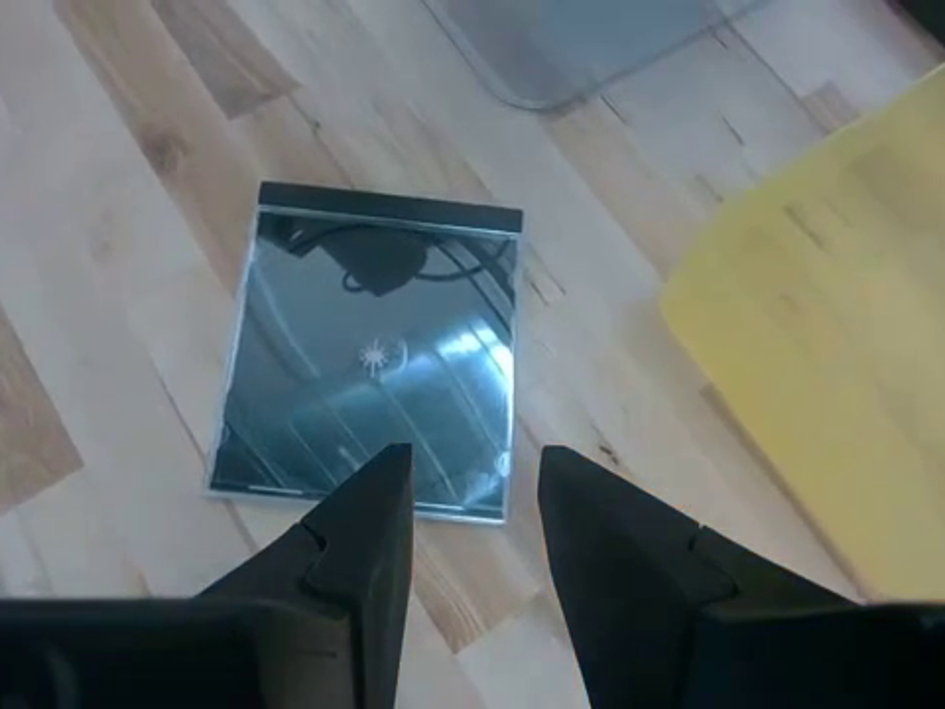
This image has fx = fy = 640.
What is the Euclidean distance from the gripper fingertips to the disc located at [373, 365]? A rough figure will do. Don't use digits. eighteen centimetres
